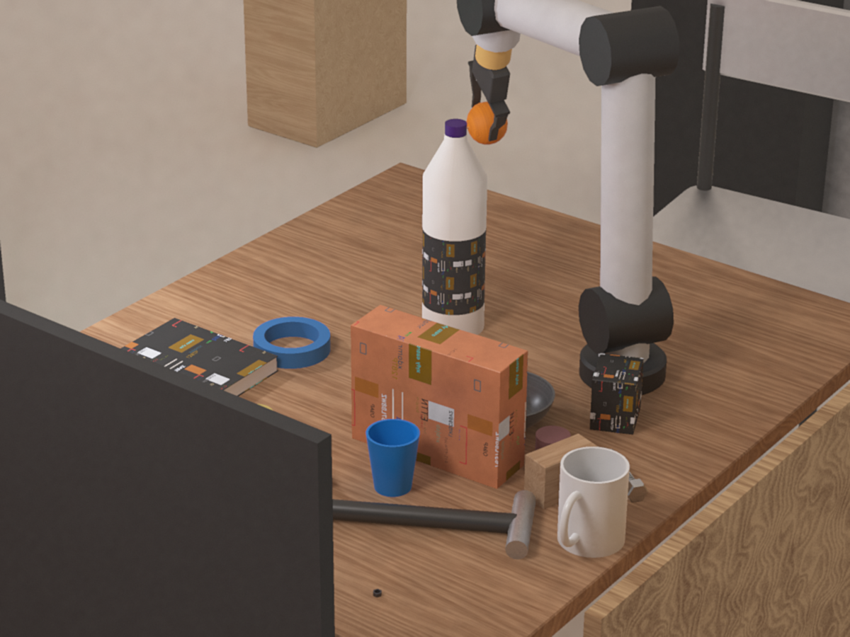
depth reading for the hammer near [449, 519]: 2.52 m
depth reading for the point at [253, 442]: 1.93 m
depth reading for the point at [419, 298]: 3.07 m
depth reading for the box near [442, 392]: 2.60 m
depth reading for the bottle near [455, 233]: 2.88 m
